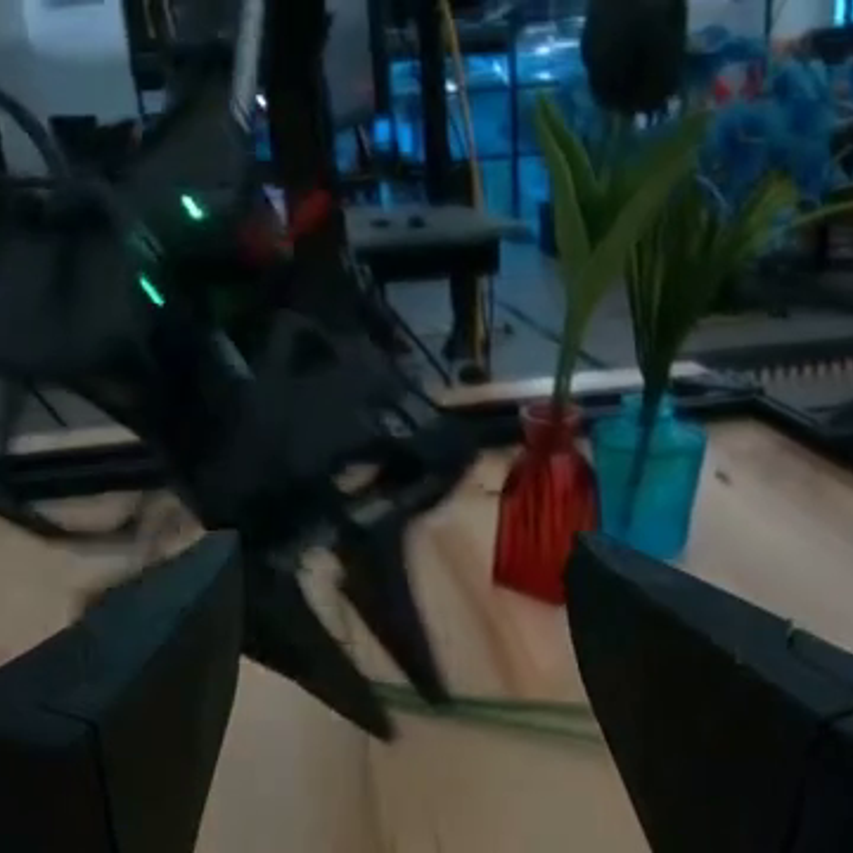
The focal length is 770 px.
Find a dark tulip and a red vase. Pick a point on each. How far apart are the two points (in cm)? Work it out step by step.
Dark tulip: at (645, 39), depth ~ 27.9 cm
Red vase: at (550, 498), depth ~ 43.9 cm
Gap in the image plane ~ 18.2 cm
Depth gap = 43.9 - 27.9 = 16.0 cm
Straight-line distance = sqrt(gap in the image plane**2 + depth gap**2) = sqrt(18.2**2 + 16.0**2) = 24.2 cm
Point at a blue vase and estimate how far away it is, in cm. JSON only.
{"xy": [650, 529], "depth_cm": 47.8}
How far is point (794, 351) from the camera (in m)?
3.444
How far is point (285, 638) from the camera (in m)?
0.295
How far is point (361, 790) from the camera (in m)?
0.331
